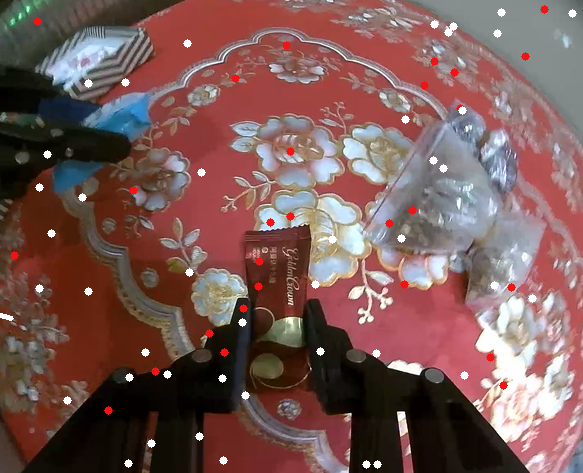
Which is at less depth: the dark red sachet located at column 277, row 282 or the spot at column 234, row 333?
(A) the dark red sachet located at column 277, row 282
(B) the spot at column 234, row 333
B
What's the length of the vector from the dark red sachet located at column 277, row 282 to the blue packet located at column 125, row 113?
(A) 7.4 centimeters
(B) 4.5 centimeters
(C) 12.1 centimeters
C
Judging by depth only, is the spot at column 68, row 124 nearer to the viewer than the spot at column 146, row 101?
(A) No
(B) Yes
B
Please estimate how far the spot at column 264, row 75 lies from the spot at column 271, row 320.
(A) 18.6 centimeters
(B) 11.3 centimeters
A
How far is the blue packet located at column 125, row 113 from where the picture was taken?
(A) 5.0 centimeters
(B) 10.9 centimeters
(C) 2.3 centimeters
B
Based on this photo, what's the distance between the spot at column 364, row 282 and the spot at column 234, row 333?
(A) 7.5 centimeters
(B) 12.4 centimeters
A
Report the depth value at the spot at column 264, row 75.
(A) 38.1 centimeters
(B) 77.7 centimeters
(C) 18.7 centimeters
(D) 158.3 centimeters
C
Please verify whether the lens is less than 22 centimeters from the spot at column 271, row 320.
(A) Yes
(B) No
A
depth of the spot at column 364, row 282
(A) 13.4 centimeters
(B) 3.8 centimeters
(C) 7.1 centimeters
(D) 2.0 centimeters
A
